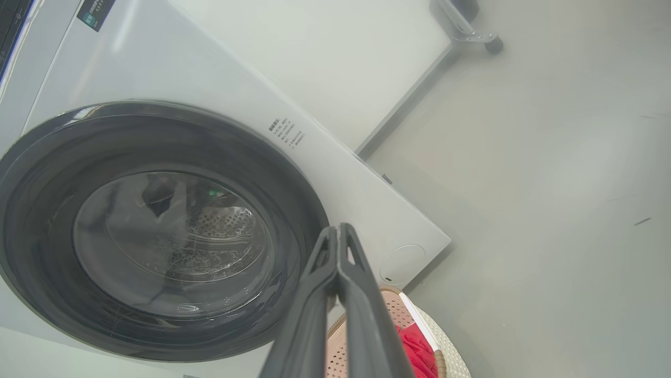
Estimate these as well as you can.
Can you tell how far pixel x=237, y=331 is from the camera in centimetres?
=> Approx. 50.6cm
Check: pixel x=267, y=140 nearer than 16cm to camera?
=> Nope
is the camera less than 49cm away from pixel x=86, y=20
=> Yep
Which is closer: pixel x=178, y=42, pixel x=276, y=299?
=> Pixel x=178, y=42
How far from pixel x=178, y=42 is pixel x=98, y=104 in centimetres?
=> Approx. 11.3cm
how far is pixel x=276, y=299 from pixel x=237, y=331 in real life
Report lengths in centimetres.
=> Approx. 11.0cm
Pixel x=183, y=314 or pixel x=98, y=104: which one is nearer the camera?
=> Pixel x=98, y=104
